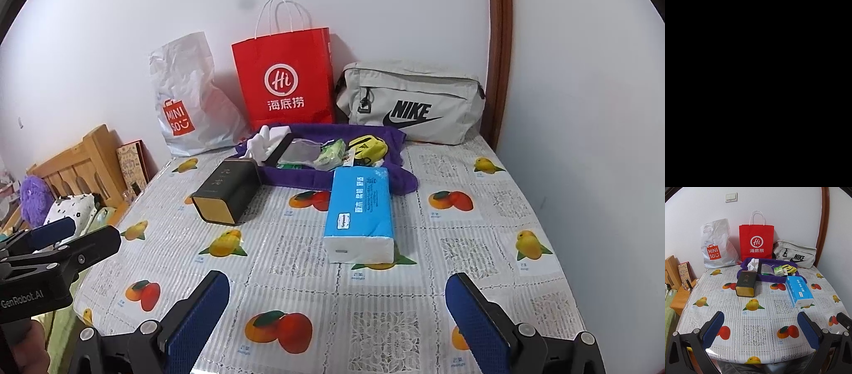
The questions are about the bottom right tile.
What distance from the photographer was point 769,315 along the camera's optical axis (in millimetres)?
314

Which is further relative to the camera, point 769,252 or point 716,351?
point 769,252

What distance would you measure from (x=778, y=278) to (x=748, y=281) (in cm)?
17.0

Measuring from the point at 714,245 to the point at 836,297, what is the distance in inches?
31.75

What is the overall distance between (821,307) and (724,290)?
485 mm

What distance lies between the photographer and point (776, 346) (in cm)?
22.1

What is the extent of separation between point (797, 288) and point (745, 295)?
0.757 ft

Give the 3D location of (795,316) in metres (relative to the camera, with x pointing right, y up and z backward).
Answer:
(0.147, -0.144, -0.309)

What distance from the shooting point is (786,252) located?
23.01 inches

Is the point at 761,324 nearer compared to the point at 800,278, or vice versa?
the point at 761,324

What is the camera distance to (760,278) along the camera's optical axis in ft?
1.524

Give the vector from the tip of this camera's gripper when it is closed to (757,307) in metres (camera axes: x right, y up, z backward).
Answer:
(-0.008, -0.063, -0.220)

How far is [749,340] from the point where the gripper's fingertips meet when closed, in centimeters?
18.8

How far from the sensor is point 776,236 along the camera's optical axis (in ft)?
2.121

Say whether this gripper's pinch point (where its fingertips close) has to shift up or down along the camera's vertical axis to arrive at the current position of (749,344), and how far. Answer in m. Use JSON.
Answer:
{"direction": "down", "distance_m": 0.158}

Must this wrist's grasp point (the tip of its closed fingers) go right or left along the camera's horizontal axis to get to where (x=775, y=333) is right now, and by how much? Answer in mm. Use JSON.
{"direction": "right", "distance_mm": 55}

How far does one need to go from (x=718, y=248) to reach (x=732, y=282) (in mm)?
225

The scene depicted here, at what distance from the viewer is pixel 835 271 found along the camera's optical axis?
0.537 meters

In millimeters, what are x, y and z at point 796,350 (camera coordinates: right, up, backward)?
(125, -226, -204)

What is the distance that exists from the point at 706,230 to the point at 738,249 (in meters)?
0.315

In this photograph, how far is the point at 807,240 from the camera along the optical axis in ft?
2.204

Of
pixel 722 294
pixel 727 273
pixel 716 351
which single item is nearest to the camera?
pixel 716 351

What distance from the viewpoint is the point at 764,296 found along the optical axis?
0.396m

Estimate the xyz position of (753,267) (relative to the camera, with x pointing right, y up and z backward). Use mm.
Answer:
(-28, 69, -447)

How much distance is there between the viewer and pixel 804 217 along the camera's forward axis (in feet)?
1.773

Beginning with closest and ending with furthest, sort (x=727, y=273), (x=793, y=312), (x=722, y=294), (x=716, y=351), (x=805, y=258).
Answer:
(x=716, y=351) → (x=793, y=312) → (x=722, y=294) → (x=727, y=273) → (x=805, y=258)
